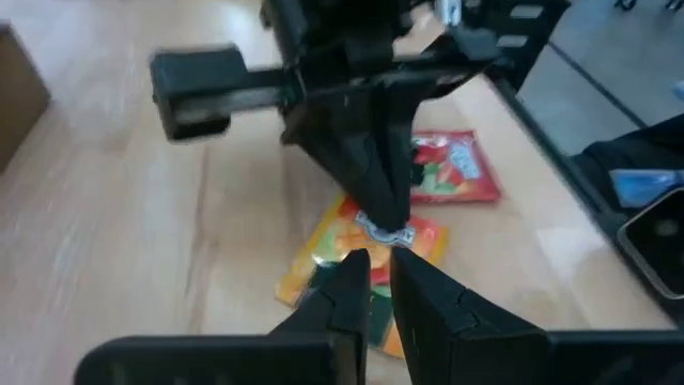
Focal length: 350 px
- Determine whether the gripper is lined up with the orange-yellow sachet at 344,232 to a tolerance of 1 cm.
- no
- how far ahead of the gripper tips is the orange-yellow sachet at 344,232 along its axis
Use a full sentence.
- The approach-axis offset between the TCP and the orange-yellow sachet at 344,232 is 0.066 m.
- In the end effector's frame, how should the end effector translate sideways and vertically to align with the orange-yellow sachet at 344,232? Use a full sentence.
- The in-plane displacement from the gripper axis to the orange-yellow sachet at 344,232 amounts to 0.011 m to the left and 0.024 m down.
